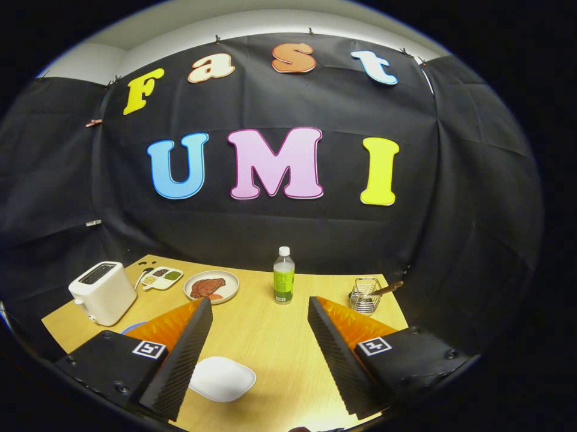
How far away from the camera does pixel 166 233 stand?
0.843 m

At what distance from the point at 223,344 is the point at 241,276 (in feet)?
1.191

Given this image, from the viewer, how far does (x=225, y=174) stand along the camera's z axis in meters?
0.732

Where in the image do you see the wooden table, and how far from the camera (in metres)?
(262,336), 0.408 metres

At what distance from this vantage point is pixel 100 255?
0.792 meters

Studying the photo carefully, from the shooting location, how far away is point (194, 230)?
81.8cm

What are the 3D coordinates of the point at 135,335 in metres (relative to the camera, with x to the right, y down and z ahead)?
(-0.080, 0.075, 0.062)

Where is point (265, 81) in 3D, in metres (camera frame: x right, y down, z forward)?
(-0.067, -0.623, 0.612)

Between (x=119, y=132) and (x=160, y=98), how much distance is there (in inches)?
14.07

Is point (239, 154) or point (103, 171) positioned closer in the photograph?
point (239, 154)

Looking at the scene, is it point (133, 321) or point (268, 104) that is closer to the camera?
point (133, 321)

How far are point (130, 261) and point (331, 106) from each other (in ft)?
4.810

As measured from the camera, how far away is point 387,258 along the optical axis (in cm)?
78.0

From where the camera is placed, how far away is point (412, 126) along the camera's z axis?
0.618 metres

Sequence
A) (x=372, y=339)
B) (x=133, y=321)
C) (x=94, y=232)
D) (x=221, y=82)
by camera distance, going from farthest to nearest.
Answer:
(x=94, y=232), (x=221, y=82), (x=133, y=321), (x=372, y=339)

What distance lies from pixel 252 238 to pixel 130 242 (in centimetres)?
81.5

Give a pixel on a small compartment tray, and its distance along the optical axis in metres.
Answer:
[161,278], 0.632 metres

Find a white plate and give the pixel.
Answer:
(222, 379)

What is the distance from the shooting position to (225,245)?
32.32 inches

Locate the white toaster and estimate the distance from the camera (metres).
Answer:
(104, 293), 0.321 metres

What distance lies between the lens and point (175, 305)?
0.503 metres
